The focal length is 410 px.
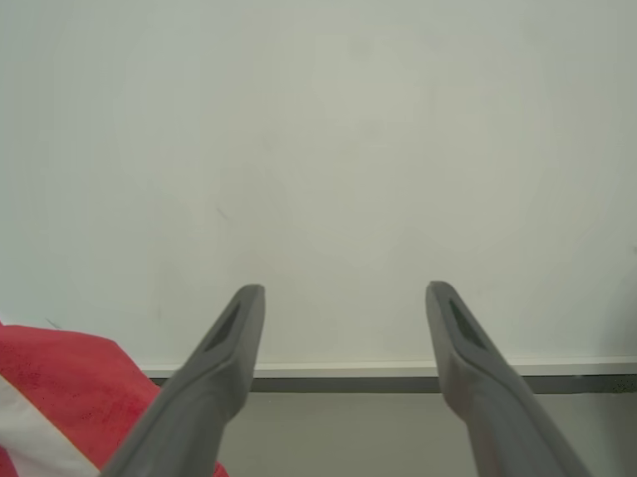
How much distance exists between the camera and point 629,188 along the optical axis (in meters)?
0.424

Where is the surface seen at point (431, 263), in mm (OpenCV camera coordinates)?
(149, 32, 527)

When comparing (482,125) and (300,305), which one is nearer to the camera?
(482,125)

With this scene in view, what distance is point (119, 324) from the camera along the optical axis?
0.739 m

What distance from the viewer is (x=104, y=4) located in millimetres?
508

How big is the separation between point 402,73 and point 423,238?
0.192 meters

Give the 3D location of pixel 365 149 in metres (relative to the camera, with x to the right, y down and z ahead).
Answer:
(0.056, -0.104, 0.495)

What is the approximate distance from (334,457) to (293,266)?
0.919 feet

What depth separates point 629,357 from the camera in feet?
1.635

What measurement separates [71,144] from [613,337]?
2.548 feet

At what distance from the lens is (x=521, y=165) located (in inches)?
17.69

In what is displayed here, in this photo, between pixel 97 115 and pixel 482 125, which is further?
pixel 97 115

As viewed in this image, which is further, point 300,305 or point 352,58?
point 300,305

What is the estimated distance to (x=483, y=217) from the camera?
1.590 ft

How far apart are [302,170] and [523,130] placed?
0.847 feet

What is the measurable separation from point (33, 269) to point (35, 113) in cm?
27.9

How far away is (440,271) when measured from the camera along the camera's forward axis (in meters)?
0.528

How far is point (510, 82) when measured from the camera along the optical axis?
423 millimetres

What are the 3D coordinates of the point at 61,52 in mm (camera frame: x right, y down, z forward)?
(-309, -224, 550)

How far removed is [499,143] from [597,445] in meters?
0.399

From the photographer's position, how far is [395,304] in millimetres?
566
